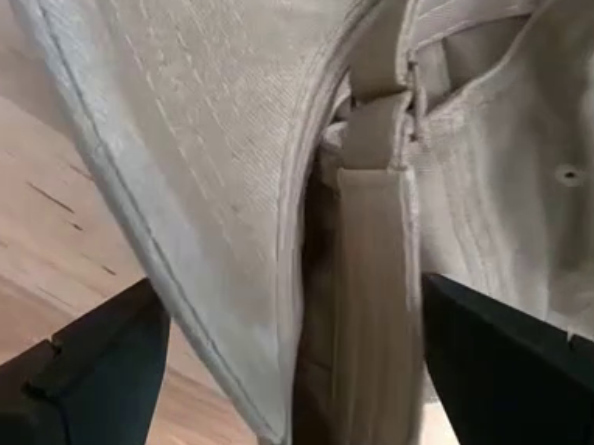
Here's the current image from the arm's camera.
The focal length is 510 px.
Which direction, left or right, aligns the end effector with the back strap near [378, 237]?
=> Right
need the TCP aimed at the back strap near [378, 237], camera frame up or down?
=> Up
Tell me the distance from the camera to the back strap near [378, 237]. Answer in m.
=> About 0.101m
